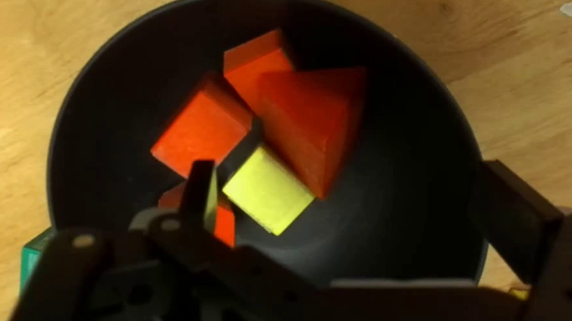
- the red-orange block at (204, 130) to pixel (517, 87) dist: 14 centimeters
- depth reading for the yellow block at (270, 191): 21 centimeters
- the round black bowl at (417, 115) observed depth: 19 centimeters
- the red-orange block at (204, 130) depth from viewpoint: 20 centimeters
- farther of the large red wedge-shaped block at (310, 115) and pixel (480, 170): The large red wedge-shaped block at (310, 115)
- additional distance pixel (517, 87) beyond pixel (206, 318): 12 centimeters
